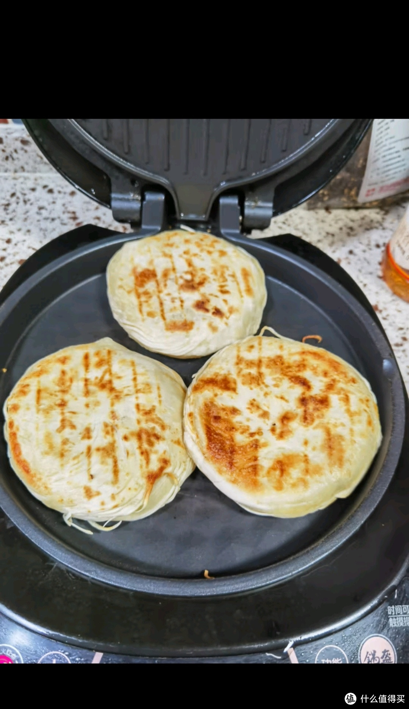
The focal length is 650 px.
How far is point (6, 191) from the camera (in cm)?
66.4
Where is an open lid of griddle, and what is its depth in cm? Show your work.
Pixel: (199, 161)
Endpoints: (43, 152), (344, 161)
Apparent size = √((344 − 43)² + (161 − 152)²) = 301 px
Real size ≈ 24.7 cm
Distance = focal length × real size ÷ apparent size = 650 × 24.7 ÷ 301 = 53.3 cm
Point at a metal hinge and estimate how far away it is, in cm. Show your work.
Pixel: (125, 199)
Endpoints: (119, 173), (130, 223)
Apparent size = √((130 − 119)² + (223 − 173)²) = 51 px
Real size ≈ 4.4 cm
Distance = focal length × real size ÷ apparent size = 650 × 4.4 ÷ 51 = 56.1 cm
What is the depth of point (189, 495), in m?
0.480
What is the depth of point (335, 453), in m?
0.458
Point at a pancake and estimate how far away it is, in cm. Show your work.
Pixel: (281, 426)
Endpoints: (186, 398), (375, 453)
Apparent size = √((375 − 186)² + (453 − 398)²) = 197 px
Real size ≈ 14.1 cm
Distance = focal length × real size ÷ apparent size = 650 × 14.1 ÷ 197 = 46.5 cm
